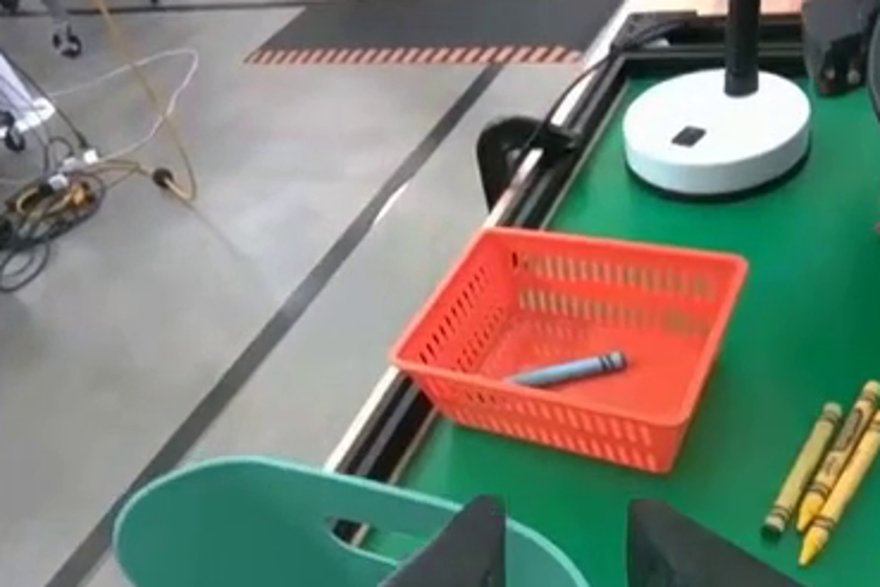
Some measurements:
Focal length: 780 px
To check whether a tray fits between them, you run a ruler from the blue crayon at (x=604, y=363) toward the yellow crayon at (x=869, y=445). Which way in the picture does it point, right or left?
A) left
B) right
B
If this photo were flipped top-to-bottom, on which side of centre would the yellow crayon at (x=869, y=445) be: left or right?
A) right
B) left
A
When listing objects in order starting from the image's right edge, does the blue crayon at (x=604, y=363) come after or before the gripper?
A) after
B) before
B
